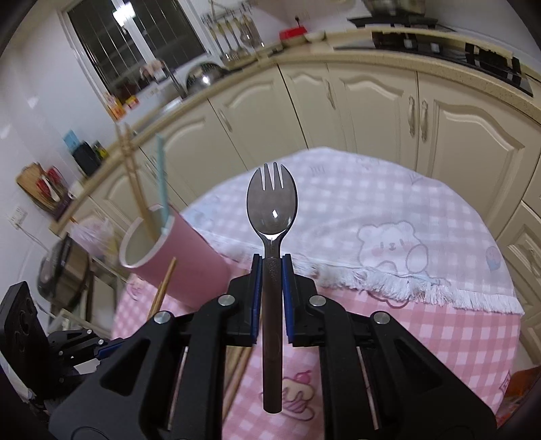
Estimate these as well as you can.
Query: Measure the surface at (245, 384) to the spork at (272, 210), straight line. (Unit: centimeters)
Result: 17.5 centimeters.
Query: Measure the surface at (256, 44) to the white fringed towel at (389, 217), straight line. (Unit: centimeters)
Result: 170.5 centimeters.
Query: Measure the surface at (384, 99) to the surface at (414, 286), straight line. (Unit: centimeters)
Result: 65.1 centimeters.
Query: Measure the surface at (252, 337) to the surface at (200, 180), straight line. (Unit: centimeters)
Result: 118.0 centimeters.
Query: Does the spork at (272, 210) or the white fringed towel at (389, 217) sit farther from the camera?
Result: The white fringed towel.
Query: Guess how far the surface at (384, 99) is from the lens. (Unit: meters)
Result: 0.562 meters.
